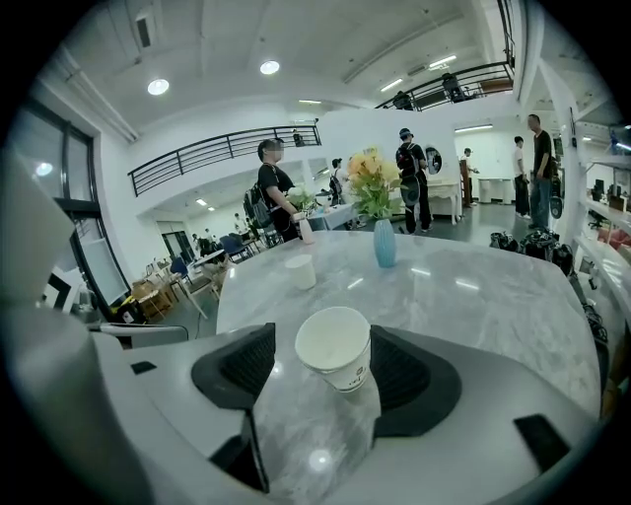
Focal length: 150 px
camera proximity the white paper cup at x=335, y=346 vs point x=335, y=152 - The white paper cup at x=335, y=346.
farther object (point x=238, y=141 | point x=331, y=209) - Point x=238, y=141.
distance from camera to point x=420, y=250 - 0.4 m.
